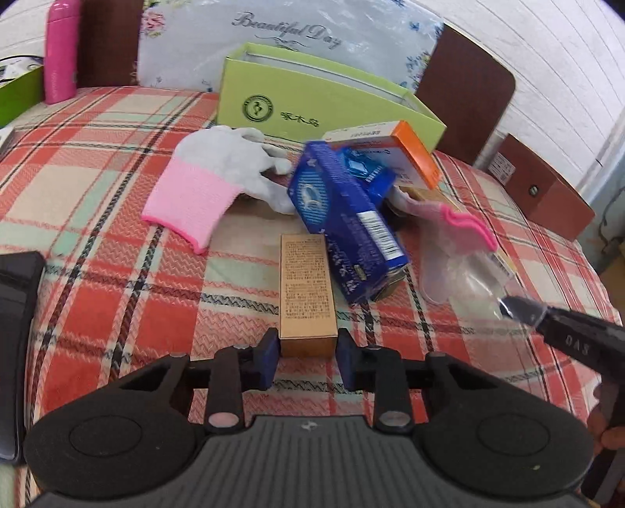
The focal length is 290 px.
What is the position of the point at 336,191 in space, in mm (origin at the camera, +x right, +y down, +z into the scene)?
(17, -46, 177)

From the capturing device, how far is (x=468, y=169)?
1.576 ft

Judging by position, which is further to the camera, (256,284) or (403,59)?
(403,59)

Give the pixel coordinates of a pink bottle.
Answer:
[60, 51]

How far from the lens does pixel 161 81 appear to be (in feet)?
1.236

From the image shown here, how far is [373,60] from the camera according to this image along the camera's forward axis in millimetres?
384

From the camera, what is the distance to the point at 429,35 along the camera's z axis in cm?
34.3

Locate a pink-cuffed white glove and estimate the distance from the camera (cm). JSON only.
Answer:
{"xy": [211, 183], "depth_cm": 19.8}

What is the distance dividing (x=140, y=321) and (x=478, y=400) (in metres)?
0.165

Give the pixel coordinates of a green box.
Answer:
(17, 93)

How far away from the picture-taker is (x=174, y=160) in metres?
0.197

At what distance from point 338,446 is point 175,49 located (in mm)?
527

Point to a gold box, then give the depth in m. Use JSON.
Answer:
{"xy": [307, 287], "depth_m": 0.154}

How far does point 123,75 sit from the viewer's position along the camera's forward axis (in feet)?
1.137

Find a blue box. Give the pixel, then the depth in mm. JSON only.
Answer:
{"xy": [344, 226], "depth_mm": 178}

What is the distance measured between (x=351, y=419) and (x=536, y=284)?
1.363 feet

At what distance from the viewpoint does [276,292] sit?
190 mm

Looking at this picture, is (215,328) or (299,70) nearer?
(215,328)

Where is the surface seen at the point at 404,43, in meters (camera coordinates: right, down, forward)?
(0.158, -0.366, 0.358)

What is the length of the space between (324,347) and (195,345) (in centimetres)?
7.1

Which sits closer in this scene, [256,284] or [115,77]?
[256,284]

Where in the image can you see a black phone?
(15,312)

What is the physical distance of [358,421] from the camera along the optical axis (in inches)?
2.39
